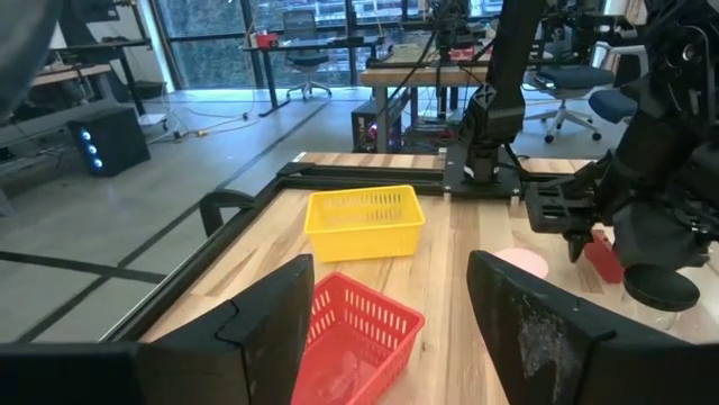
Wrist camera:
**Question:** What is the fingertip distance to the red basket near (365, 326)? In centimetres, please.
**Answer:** I estimate 27.5 cm.

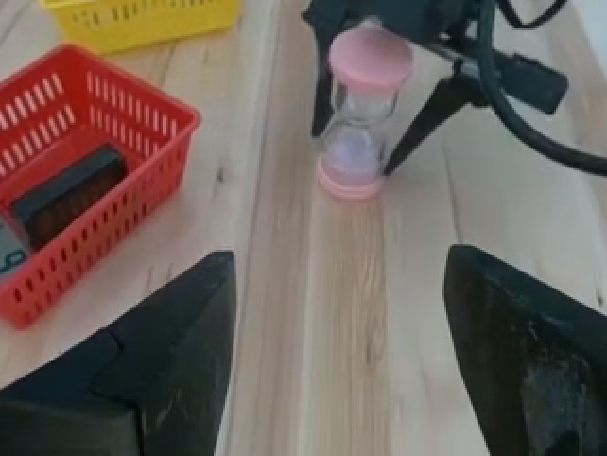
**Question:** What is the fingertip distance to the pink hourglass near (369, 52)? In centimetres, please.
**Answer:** I estimate 24.0 cm.

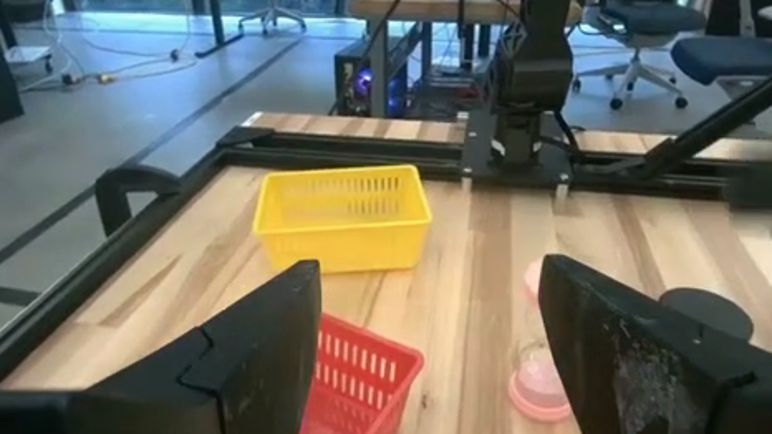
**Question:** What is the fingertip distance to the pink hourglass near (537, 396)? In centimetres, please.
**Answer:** I estimate 27.2 cm.

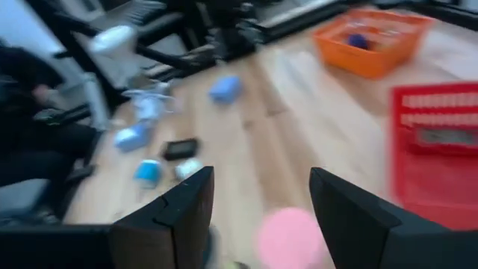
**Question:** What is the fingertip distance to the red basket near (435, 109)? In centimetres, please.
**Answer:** I estimate 26.7 cm.

